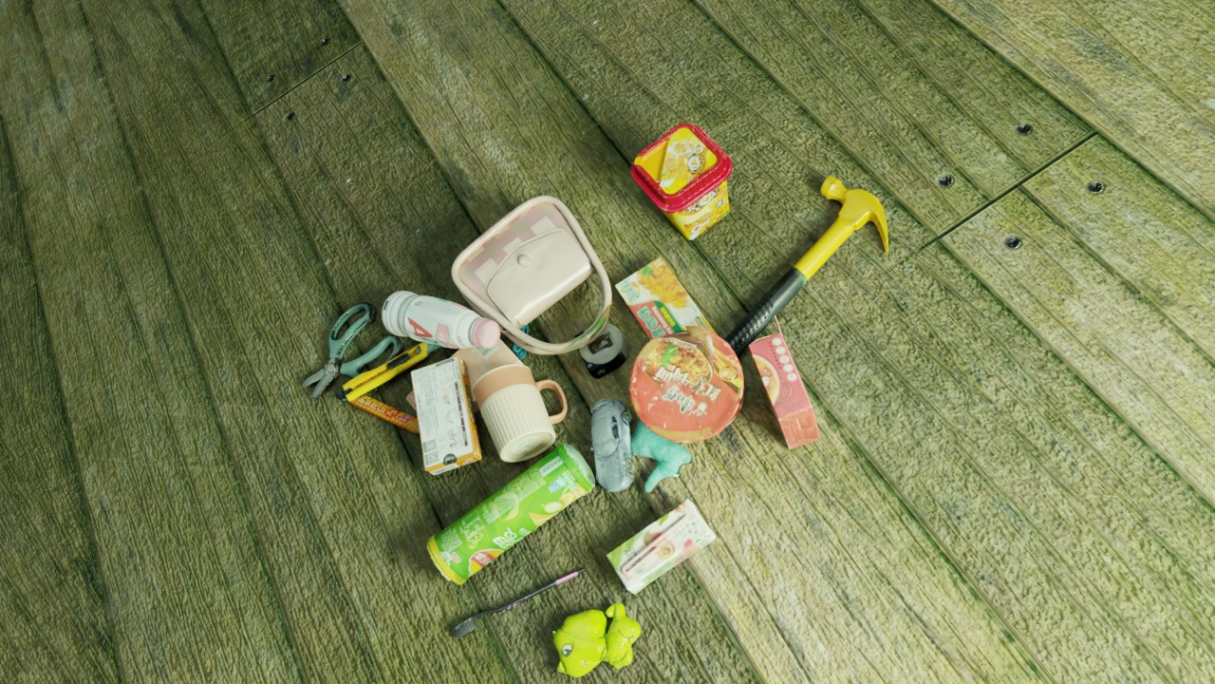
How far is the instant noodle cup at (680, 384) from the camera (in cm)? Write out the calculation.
Edge pixels: (688, 326), (688, 443)
Physical size across the view ~ 14.4 cm
Apparent size = 443 - 326 = 117 px
Focal length ~ 870 px
Distance from the camera = focal length * physical size / apparent size = 870 * 14.4 / 117 = 107.1 cm
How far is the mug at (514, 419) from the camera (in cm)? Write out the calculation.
Edge pixels: (504, 365), (542, 452)
Physical size across the view ~ 12.7 cm
Apparent size = sqrt((542 - 504)**2 + (452 - 365)**2) = 95 px
Distance from the camera = focal length * physical size / apparent size = 870 * 12.7 / 95 = 116.3 cm
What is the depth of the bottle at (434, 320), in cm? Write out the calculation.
Edge pixels: (382, 308), (499, 335)
Physical size across the view ~ 17.2 cm
Apparent size = sqrt((499 - 382)**2 + (335 - 308)**2) = 120 px
Distance from the camera = focal length * physical size / apparent size = 870 * 17.2 / 120 = 124.7 cm
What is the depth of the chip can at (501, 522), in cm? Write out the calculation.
Edge pixels: (437, 567), (586, 460)
Physical size across the view ~ 23.2 cm
Apparent size = sqrt((586 - 437)**2 + (567 - 460)**2) = 183 px
Distance from the camera = focal length * physical size / apparent size = 870 * 23.2 / 183 = 110.3 cm
